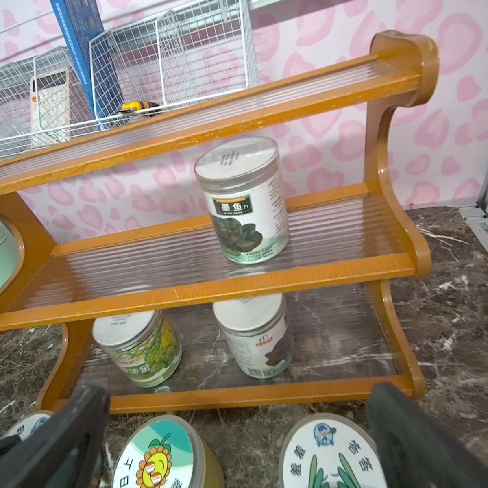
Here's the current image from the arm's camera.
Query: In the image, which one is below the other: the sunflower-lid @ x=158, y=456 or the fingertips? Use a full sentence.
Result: The sunflower-lid @ x=158, y=456 appears below the fingertips in the image.
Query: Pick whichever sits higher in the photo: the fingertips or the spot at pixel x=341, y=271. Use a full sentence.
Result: In the photo, the spot at pixel x=341, y=271 appears higher than the fingertips.
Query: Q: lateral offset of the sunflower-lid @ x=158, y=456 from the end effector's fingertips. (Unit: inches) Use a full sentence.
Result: Taken left-right from the claw, the sunflower-lid @ x=158, y=456 is located 2.8 in left.
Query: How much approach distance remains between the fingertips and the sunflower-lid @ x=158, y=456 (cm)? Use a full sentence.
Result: For the fingertips to be even with the sunflower-lid @ x=158, y=456, the arm must advance 8.2 cm.
